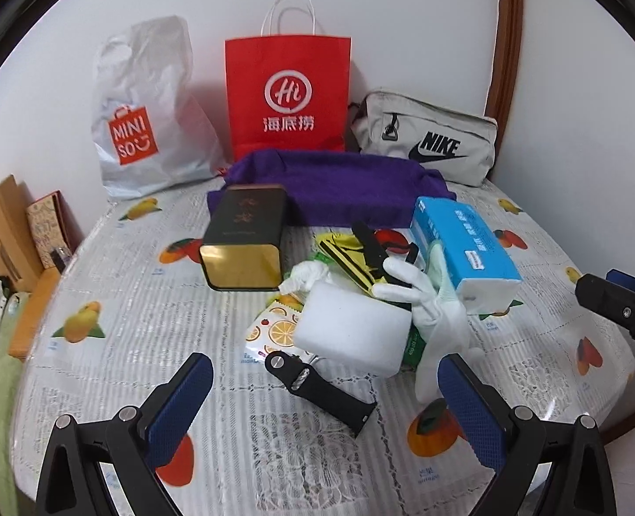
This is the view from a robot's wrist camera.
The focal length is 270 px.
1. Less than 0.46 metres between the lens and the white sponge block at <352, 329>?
yes
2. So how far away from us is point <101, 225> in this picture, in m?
0.368
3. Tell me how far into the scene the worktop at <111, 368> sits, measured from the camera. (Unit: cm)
18.6
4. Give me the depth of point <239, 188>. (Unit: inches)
12.5
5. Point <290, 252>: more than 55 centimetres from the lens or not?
no
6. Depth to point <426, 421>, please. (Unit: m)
0.172
